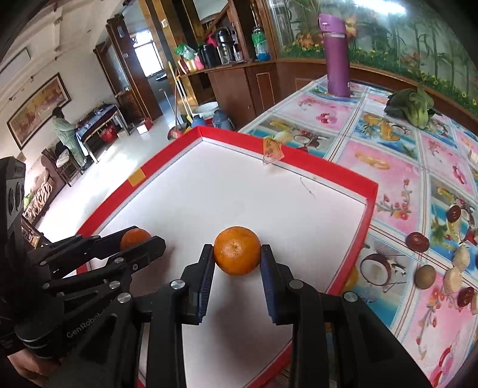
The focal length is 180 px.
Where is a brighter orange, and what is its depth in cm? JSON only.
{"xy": [237, 254], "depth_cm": 11.0}
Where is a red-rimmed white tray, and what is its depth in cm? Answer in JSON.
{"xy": [329, 169], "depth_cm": 16.5}
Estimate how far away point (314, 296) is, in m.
0.068
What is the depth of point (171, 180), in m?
0.238
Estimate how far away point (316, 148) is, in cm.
23.8
